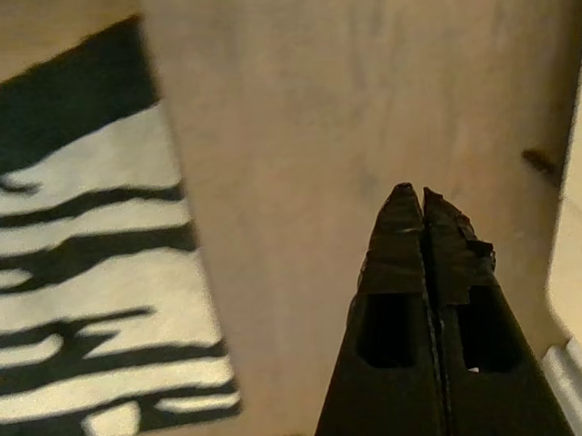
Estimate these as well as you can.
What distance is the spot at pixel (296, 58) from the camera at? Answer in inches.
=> 23.7 in, roughly.
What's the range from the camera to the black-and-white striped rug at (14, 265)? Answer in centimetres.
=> Somewhere near 69.6 cm.
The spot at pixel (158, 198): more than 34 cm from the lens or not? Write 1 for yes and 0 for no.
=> 1
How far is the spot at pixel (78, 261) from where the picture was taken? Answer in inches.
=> It's roughly 27.6 in from the lens.
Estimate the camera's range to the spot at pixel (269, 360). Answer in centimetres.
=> I'd say 80.1 cm.
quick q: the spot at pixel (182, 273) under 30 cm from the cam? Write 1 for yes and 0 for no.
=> 0
